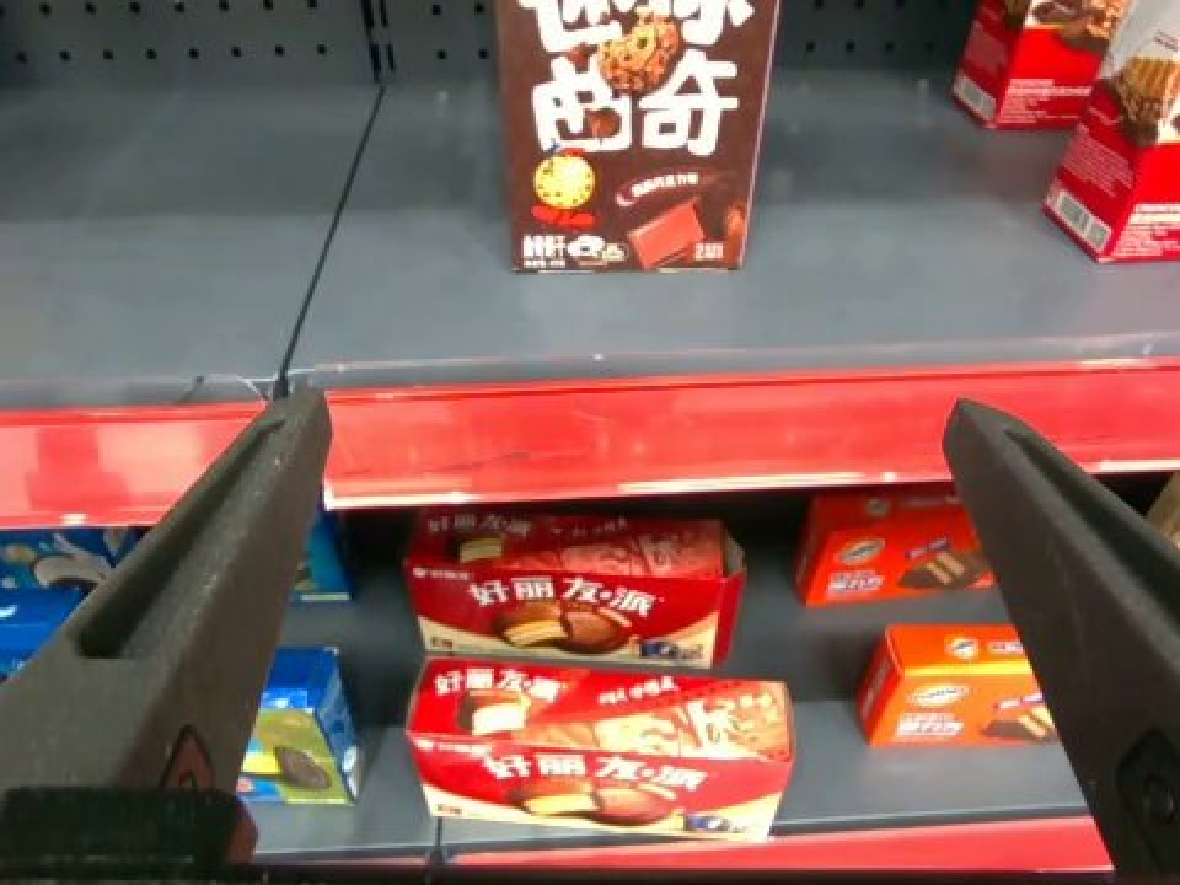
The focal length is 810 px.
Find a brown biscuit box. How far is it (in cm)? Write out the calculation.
Position in the image: (635, 74)
Opposite edges: (505, 135), (758, 135)
Apparent size = 758 − 505 = 253 px
Actual size ≈ 8.9 cm
Depth = focal length × actual size / apparent size = 810 × 8.9 / 253 = 28.5 cm
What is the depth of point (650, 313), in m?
0.297
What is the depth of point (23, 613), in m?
0.555
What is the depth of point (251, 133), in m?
0.438
